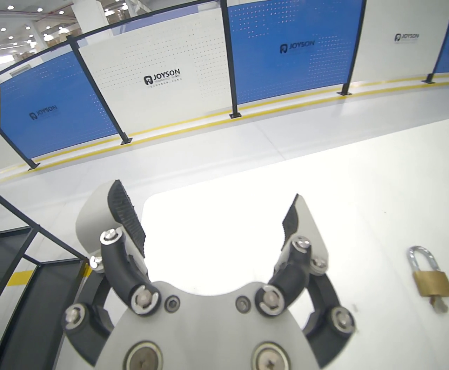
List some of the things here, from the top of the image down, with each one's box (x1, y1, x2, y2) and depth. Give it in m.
- blue partition panel: [229, 0, 362, 103]; 1.680 m
- white partition panel: [80, 2, 232, 134]; 1.722 m
- blue partition panel: [0, 51, 117, 158]; 1.758 m

